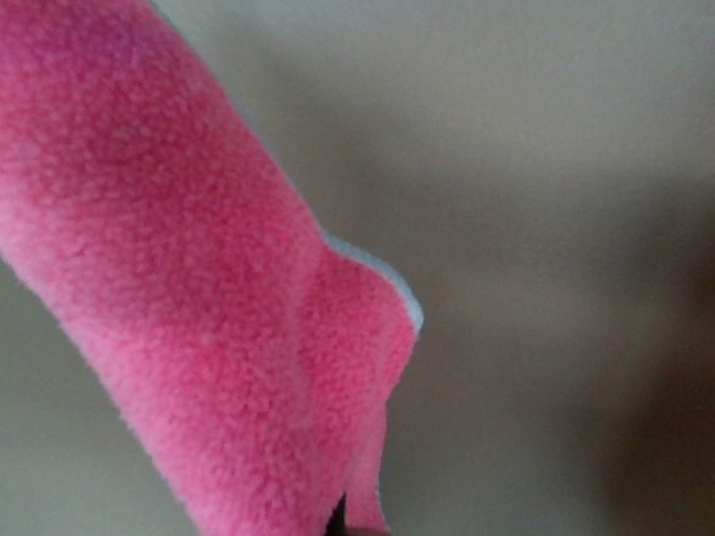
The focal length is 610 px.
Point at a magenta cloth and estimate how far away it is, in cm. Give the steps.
Pixel: (247, 345)
Edge pixels: (30, 287), (246, 125)
Apparent span = √((246 − 30)² + (287 − 125)²) = 270 px
Real span ≈ 4.9 cm
Distance from the camera = focal length × real span ÷ apparent span = 610 × 4.9 ÷ 270 = 11.1 cm
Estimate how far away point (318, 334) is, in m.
0.123
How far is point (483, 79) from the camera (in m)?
0.187
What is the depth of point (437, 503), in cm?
23.9
